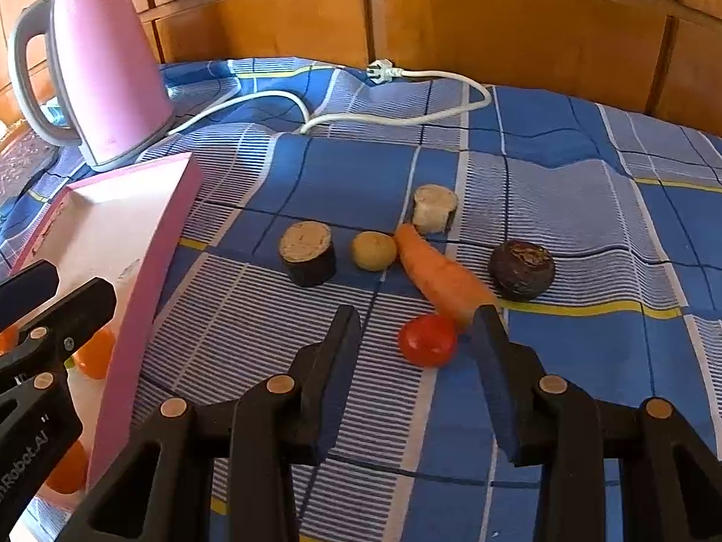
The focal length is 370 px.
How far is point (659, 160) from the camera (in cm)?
33.3
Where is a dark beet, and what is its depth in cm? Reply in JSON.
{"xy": [521, 268], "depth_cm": 21.0}
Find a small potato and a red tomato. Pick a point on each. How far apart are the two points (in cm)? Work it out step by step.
Small potato: pixel (373, 250), depth ≈ 22.6 cm
Red tomato: pixel (426, 340), depth ≈ 17.8 cm
Offset across the image ≈ 5.2 cm
Depth offset = 22.6 − 17.8 = 4.8 cm
Distance = √(offset across the image² + depth offset²) = √(5.2² + 4.8²) = 7.1 cm
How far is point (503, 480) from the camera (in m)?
0.133
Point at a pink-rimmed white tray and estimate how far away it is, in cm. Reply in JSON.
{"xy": [156, 229], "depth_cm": 20.7}
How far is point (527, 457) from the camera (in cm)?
6.3
